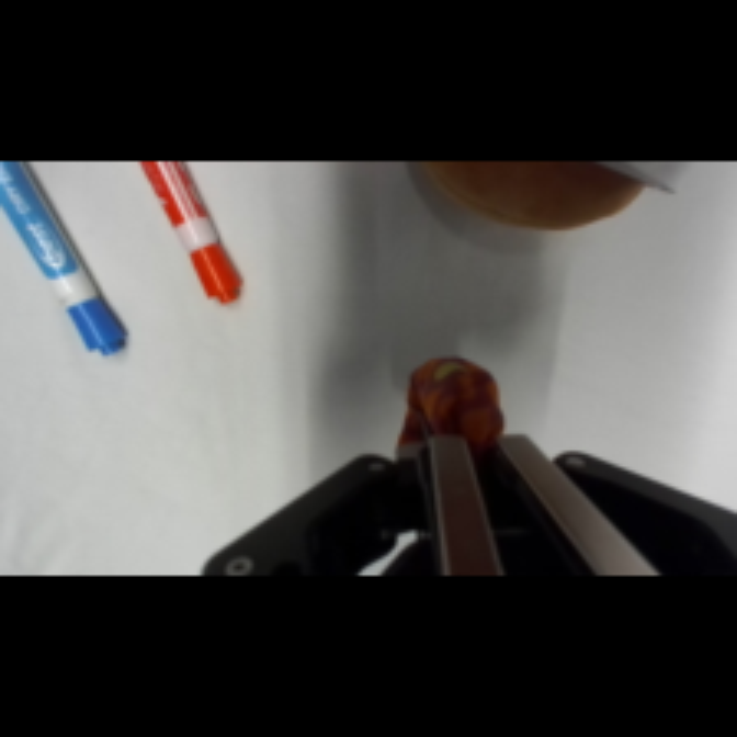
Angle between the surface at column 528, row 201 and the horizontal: 45 degrees
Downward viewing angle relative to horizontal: 73 degrees
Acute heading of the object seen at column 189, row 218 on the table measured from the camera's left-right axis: 68 degrees
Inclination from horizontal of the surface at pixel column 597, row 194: 33 degrees
